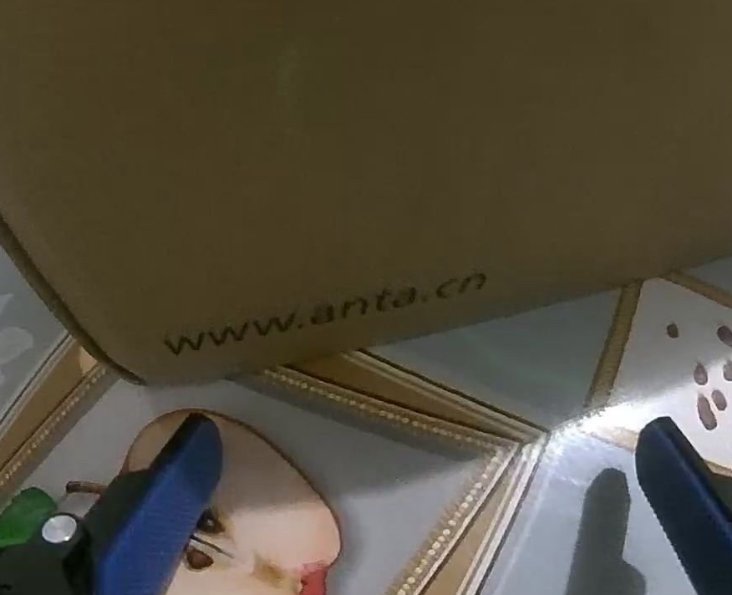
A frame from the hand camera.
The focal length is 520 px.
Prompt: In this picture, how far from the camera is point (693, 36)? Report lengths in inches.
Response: 2.4

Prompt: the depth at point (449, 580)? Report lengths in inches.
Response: 4.0

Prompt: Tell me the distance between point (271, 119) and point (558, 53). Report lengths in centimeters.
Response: 4.1

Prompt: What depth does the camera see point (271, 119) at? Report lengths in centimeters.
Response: 6.5

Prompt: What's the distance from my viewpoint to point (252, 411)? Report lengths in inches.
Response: 5.0

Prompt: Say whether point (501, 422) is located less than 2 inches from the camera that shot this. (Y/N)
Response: N

